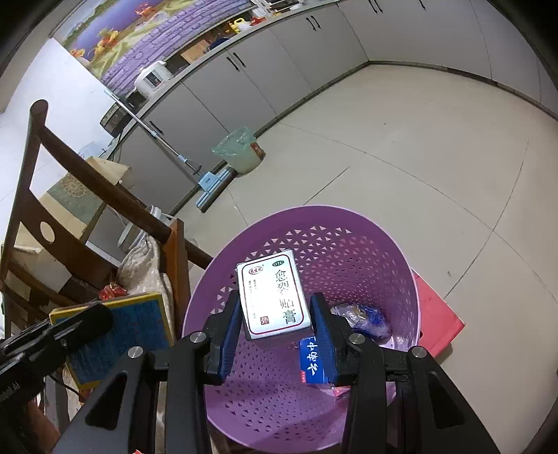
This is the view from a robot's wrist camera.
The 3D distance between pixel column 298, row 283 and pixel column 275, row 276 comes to 1.3 centimetres.
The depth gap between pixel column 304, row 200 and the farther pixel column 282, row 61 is 31.9 centimetres.
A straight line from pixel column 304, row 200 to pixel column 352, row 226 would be 68.5 centimetres long.
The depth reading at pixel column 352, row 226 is 18.0 centimetres.
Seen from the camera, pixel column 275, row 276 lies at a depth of 11.5 centimetres.
